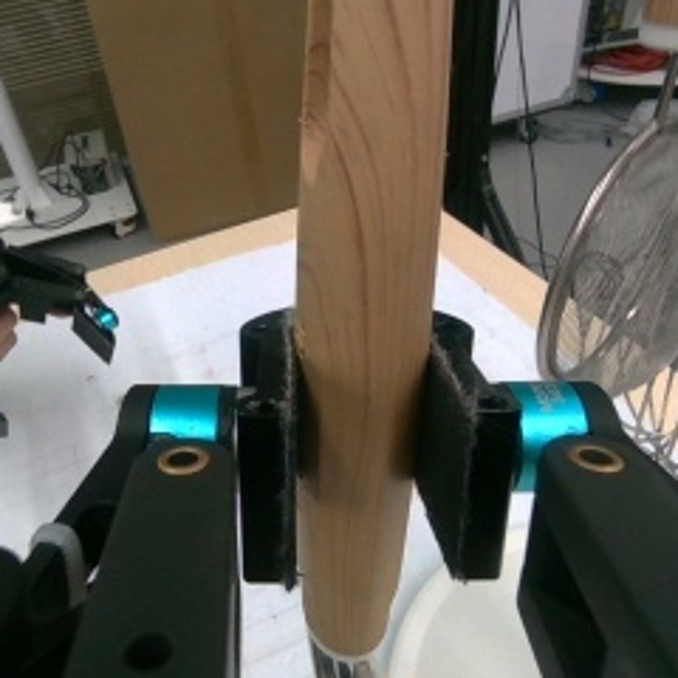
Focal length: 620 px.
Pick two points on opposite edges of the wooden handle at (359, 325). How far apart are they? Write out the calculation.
Real size ~ 1.9 cm
Edge pixels: (295, 322), (430, 329)
Size in pixels = sqrt((430 - 295)**2 + (329 - 322)**2) = 135 px
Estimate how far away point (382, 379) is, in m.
0.09
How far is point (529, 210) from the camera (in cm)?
198.6
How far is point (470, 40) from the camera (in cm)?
131.6
